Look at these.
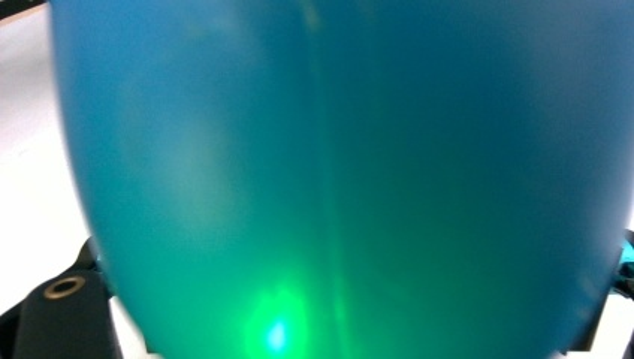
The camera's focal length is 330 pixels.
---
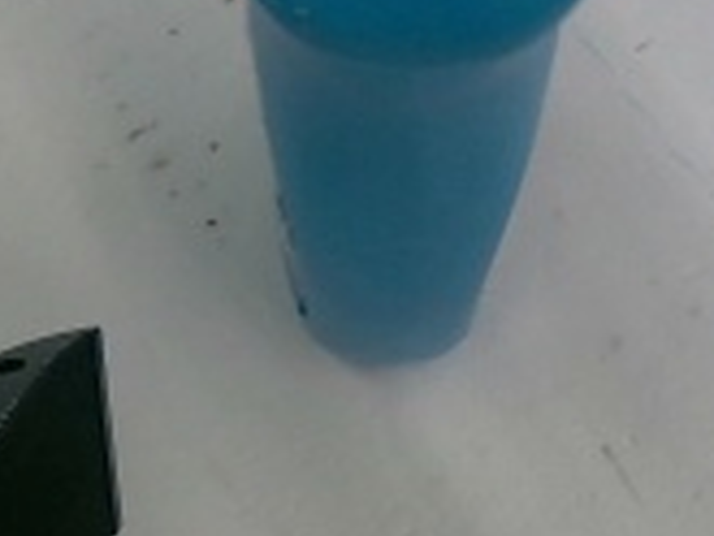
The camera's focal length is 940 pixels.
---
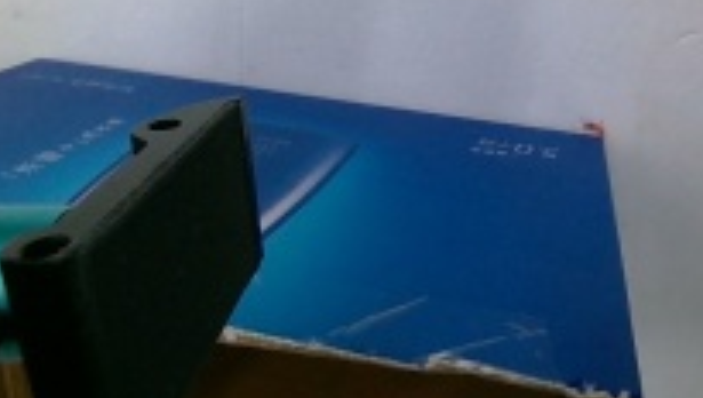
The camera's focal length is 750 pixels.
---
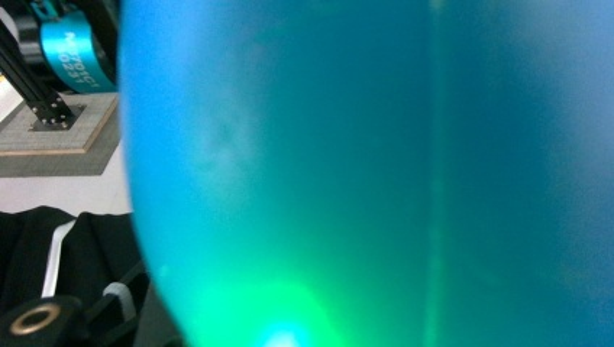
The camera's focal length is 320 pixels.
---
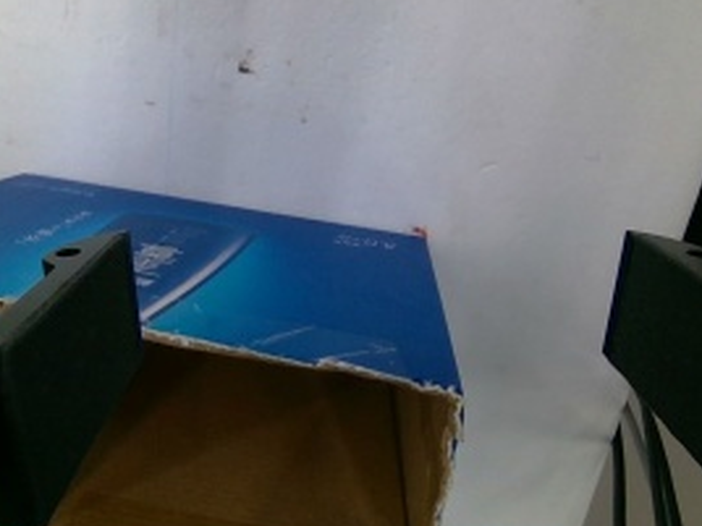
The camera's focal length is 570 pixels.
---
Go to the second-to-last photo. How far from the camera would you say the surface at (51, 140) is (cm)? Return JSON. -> {"estimate_cm": 143}
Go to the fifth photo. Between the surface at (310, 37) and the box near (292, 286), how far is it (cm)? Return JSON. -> {"estimate_cm": 15}
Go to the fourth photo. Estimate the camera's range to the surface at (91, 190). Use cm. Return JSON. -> {"estimate_cm": 123}
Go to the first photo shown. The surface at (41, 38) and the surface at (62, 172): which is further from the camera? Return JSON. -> {"estimate": "surface at (41, 38)"}
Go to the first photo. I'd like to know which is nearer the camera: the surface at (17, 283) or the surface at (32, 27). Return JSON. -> {"estimate": "surface at (17, 283)"}
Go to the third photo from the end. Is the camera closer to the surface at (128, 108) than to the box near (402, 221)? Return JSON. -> {"estimate": false}
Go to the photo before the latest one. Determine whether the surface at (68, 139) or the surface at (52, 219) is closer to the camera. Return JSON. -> {"estimate": "surface at (52, 219)"}
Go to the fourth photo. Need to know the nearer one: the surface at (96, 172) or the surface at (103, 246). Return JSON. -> {"estimate": "surface at (103, 246)"}
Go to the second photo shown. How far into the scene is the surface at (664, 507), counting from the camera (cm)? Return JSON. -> {"estimate_cm": 22}
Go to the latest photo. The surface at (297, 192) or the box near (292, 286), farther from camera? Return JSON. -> {"estimate": "surface at (297, 192)"}
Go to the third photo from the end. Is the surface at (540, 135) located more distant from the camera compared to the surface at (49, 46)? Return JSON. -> {"estimate": false}
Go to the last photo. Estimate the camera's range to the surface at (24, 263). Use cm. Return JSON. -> {"estimate_cm": 20}
